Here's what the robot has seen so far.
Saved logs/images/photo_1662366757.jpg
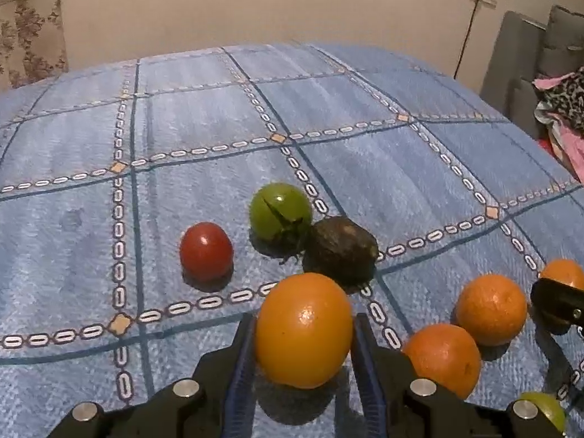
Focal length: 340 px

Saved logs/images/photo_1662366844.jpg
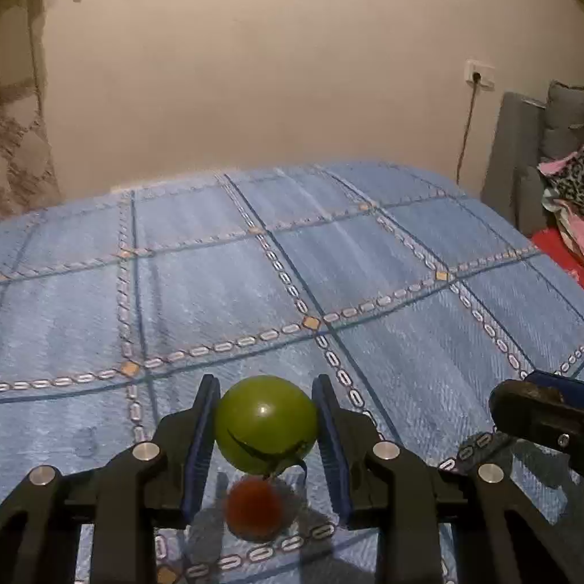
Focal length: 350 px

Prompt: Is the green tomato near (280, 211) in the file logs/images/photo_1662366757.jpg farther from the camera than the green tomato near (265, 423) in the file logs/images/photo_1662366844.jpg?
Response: yes

